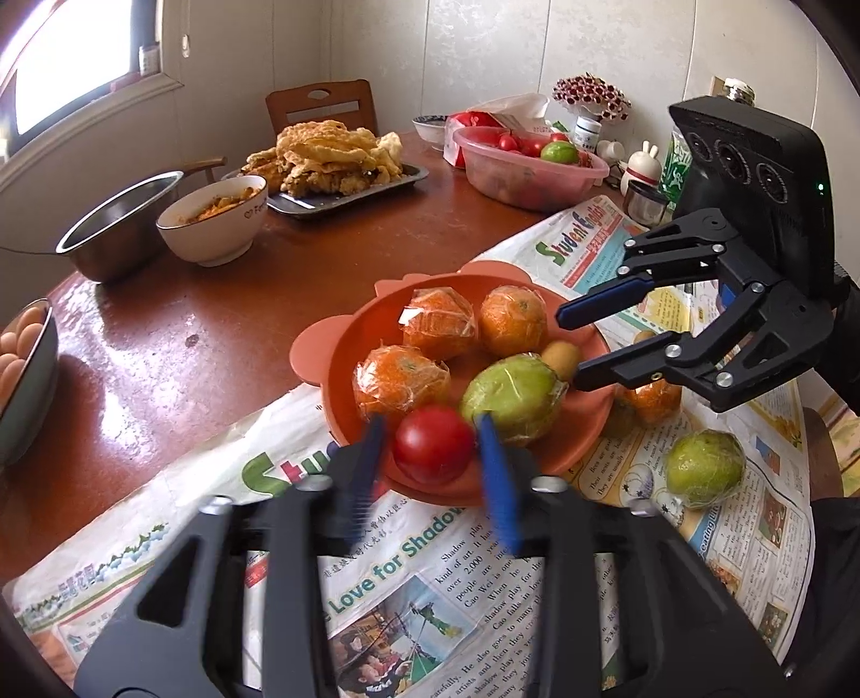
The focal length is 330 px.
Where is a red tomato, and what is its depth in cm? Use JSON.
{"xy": [432, 443], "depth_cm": 10.3}
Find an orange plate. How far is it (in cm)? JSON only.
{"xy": [344, 343], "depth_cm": 16.3}
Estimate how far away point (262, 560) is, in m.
0.10
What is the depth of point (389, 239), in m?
0.29
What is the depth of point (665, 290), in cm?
27.5
